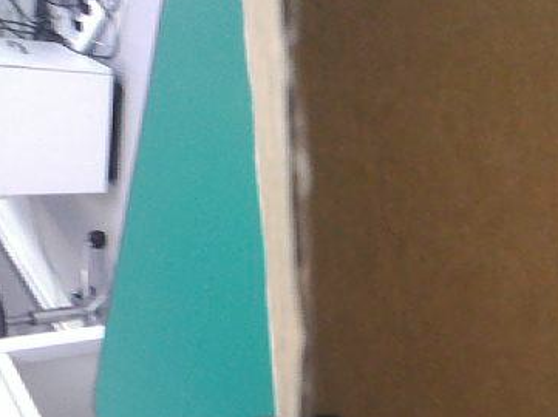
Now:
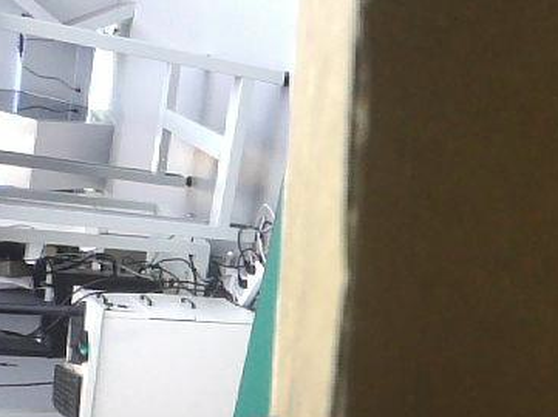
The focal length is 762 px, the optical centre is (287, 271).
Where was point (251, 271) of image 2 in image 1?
[86, 11]
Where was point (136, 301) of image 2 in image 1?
out of view
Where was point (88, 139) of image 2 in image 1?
out of view
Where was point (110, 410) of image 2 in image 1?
out of view
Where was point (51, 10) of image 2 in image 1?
out of view
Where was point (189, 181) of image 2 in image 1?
out of view
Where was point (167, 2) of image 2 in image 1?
out of view
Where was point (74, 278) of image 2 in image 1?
out of view
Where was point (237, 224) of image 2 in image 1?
out of view
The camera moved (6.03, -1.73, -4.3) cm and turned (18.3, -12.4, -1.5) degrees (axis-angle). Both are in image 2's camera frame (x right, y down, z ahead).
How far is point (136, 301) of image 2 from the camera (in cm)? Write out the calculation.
In image 1: out of view, so can't triangulate
Depth by eye ~ 243.9 cm
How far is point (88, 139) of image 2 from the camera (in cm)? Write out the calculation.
In image 1: out of view, so can't triangulate
Depth by eye ~ 400.6 cm
